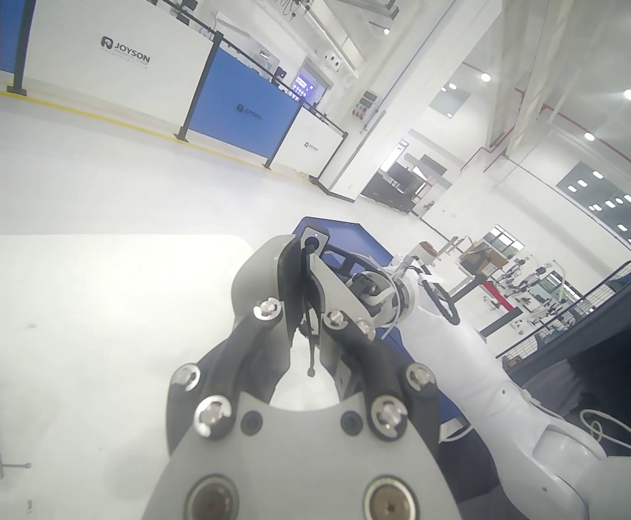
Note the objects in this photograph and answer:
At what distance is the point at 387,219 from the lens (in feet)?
18.013

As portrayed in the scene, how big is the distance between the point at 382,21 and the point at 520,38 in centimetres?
272.3

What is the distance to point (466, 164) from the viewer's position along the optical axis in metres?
5.815

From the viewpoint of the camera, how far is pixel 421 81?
148.60 inches

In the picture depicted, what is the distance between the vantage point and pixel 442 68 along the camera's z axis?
3717mm

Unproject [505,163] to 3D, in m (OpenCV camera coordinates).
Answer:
(4.858, -2.359, 5.491)

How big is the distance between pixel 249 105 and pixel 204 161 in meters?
0.999

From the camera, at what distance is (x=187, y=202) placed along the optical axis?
1995mm

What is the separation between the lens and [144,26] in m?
1.926

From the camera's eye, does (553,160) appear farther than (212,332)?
Yes

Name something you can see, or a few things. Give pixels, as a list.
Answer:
- zip tie (310, 340)

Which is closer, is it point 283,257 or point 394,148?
point 283,257

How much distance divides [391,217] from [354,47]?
3.557 m

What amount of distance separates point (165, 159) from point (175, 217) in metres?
0.961

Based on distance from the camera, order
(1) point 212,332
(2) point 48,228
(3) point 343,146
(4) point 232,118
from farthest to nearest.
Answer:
1. (3) point 343,146
2. (4) point 232,118
3. (2) point 48,228
4. (1) point 212,332

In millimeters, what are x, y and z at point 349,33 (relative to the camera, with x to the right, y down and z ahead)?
(791, -4156, 4104)

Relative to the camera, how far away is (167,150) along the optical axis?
245.1cm

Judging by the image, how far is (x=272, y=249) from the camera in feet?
0.394
